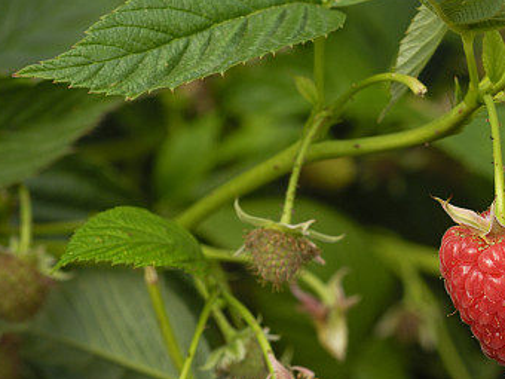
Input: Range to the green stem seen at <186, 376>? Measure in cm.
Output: approximately 25 cm
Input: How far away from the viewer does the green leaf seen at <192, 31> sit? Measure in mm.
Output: approximately 230 mm
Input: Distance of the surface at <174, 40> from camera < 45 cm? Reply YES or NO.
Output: YES
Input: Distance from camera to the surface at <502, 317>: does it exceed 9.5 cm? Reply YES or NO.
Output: YES
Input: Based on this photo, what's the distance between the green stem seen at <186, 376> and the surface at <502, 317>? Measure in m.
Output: approximately 0.06 m
